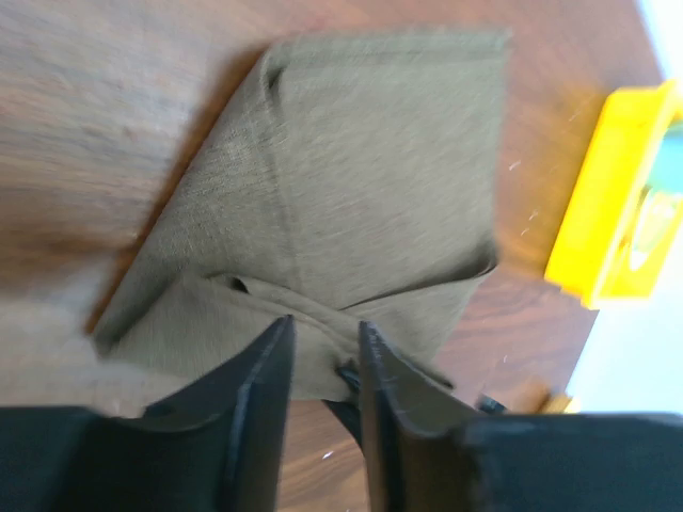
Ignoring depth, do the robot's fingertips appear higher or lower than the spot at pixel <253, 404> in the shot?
higher
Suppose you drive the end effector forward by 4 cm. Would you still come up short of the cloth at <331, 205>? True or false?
true
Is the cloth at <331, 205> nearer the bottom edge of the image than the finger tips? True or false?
false
